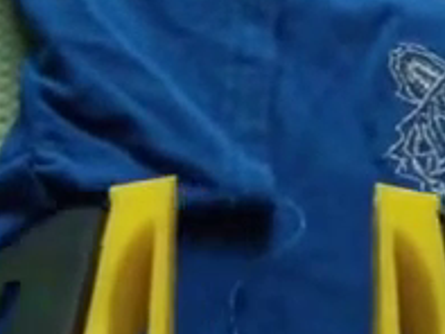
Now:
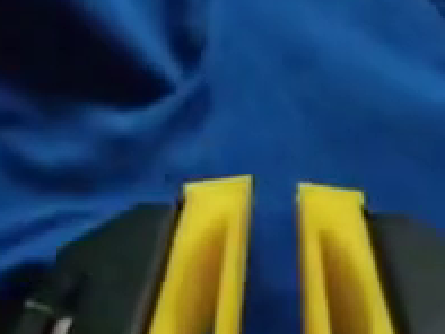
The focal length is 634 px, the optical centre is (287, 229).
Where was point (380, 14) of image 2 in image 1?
out of view
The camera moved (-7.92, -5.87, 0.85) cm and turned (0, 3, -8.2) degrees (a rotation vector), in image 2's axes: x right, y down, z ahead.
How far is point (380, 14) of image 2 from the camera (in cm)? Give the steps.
In image 1: out of view, so can't triangulate
Depth by eye ≈ 30.0 cm
